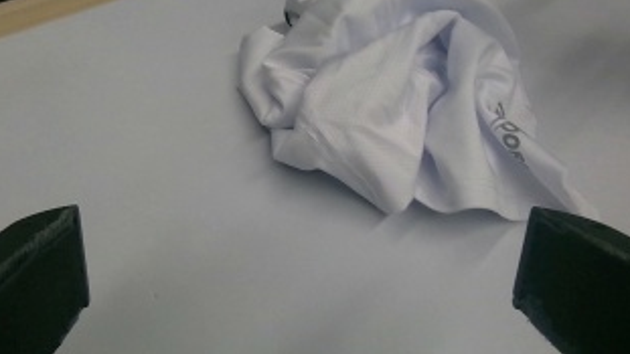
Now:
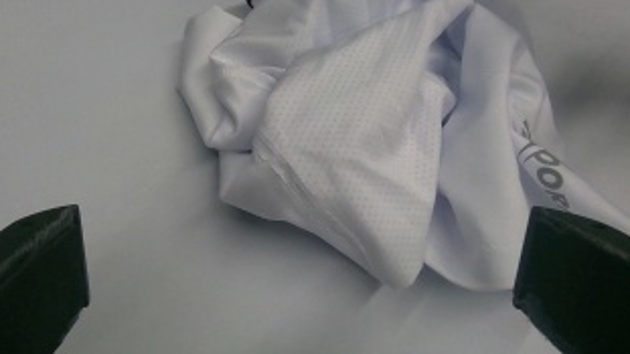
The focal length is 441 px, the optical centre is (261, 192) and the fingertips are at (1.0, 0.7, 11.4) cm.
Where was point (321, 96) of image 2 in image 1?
[340, 86]
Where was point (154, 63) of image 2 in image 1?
[219, 69]
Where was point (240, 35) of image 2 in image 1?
[283, 47]
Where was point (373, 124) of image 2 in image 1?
[376, 103]
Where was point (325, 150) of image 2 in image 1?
[343, 121]
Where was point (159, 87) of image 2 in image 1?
[223, 86]
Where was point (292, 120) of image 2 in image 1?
[321, 102]
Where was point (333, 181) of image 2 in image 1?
[349, 140]
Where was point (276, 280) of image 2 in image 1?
[311, 211]
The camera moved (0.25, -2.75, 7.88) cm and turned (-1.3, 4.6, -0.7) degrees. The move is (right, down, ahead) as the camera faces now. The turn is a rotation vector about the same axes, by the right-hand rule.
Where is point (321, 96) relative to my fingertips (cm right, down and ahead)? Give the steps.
Same point in image 1: (340, 86)
Lens distortion: small, but the shift is too small to rely on once the turn is undone
Estimated depth ≈ 16.3 cm
Right of the camera = (x − centre x) × depth ÷ focal length = (321 − 261) × 16.3 ÷ 441 = 2.2 cm
Down from the camera = (y − centre y) × depth ÷ focal length = (96 − 192) × 16.3 ÷ 441 = -3.5 cm
Offset = (right, down, depth) − fingertips = (2.2, -3.5, 16.3) − (1.0, 0.7, 11.4) = (1.2, -4.2, 4.9) cm
If I closed now, would that point be between the fingertips? no
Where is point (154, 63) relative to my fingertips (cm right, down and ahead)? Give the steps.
Same point in image 1: (219, 69)
Lens distortion: small
With the camera's turn undone = (219, 69) rotated by (1.3, -4.6, 0.7) degrees = (184, 56)
Shift in x = 184 − 154 = 30 px
Pixels from centre = 184 − 261 = -77 px
Depth = (focal length × move right − pixels from centre × move ahead) ÷ shift = (441 × 0.25 − (-77) × 7.88) ÷ 30 = (110.25 − (-606.76)) ÷ 30 = 717.01 ÷ 30 = 23.9 cm
Right of the camera = (x − centre x) × depth ÷ focal length = (154 − 261) × 23.9 ÷ 441 = -5.8 cm
Down from the camera = (y − centre y) × depth ÷ focal length = (63 − 192) × 23.9 ÷ 441 = -7.0 cm
Offset = (right, down, depth) − fingertips = (-5.8, -7.0, 23.9) − (1.0, 0.7, 11.4) = (-6.8, -7.7, 12.5) cm
If I closed now, would that point be between the fingertips? no
